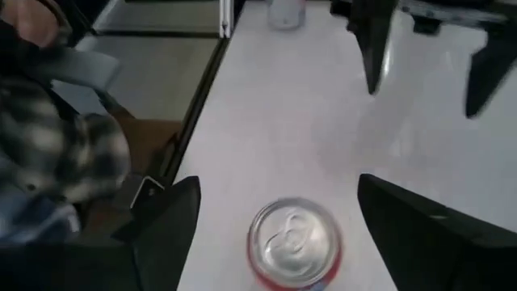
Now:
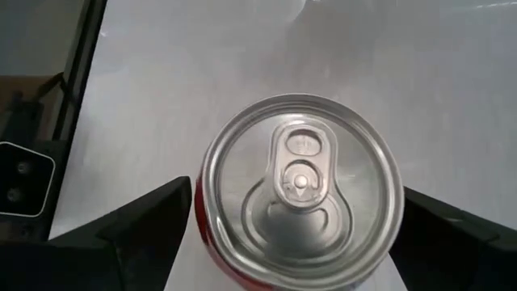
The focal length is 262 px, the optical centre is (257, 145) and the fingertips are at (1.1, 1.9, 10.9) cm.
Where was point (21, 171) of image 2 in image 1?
[150, 194]
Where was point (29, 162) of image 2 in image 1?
[154, 188]
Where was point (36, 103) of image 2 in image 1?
[162, 155]
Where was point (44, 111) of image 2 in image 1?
[164, 158]
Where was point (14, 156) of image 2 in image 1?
[148, 185]
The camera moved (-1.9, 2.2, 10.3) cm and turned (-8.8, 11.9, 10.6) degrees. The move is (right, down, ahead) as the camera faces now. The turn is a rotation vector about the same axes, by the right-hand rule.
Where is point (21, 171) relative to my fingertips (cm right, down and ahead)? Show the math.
Same point in image 1: (150, 194)
Lens distortion: small
Corrected for the turn = (150, 194) rotated by (8.8, -11.9, -10.6) degrees = (92, 182)
Parallax in x = 92 - 21 = 71 px
Pixels from centre = 92 - 257 = -165 px
Depth = (focal length · move right - pixels from centre · move ahead) / parallax = (262 · (-1.9) - (-165) · 10.3) / 71 = (-497.8 - (-1699.5)) / 71 = 1201.7 / 71 = 16.9 cm
Right of the camera ≈ -15.4 cm
Down from the camera ≈ 1.8 cm
From the fingertips = (right, down, depth) - fingertips = (-15.4, 1.8, 16.9) - (1.1, 1.9, 10.9) = (-16.5, -0.1, 6.0) cm
Between the fingers? no
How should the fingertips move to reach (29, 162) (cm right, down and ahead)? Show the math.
Same point in image 1: (154, 188)
Lens distortion: small
Corrected for the turn = (154, 188) rotated by (8.8, -11.9, -10.6) degrees = (95, 175)
Parallax in x = 95 - 29 = 66 px
Pixels from centre = 95 - 257 = -162 px
Depth = (focal length · move right - pixels from centre · move ahead) / parallax = (262 · (-1.9) - (-162) · 10.3) / 66 = (-497.8 - (-1668.6)) / 66 = 1170.8 / 66 = 17.7 cm
Right of the camera ≈ -15.6 cm
Down from the camera ≈ 1.2 cm
From the fingertips = (right, down, depth) - fingertips = (-15.6, 1.2, 17.7) - (1.1, 1.9, 10.9) = (-16.7, -0.7, 6.8) cm
Between the fingers? no
